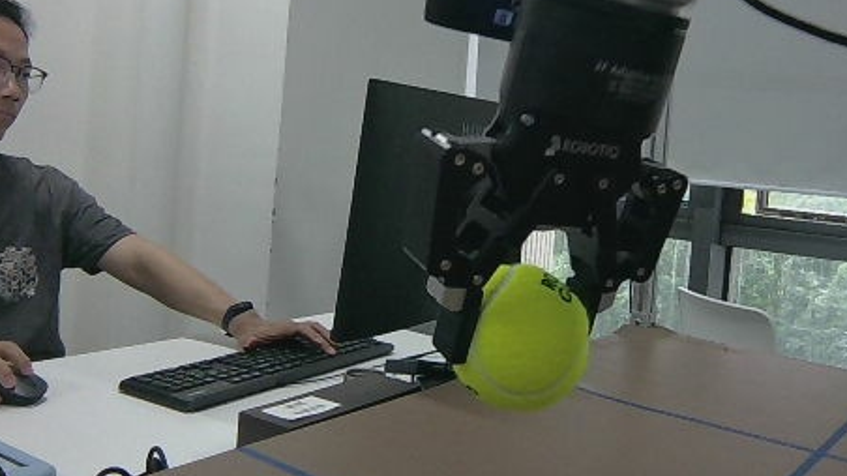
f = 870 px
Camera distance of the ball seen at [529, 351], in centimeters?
40.3 centimeters
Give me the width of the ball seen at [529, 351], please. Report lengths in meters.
0.056 meters
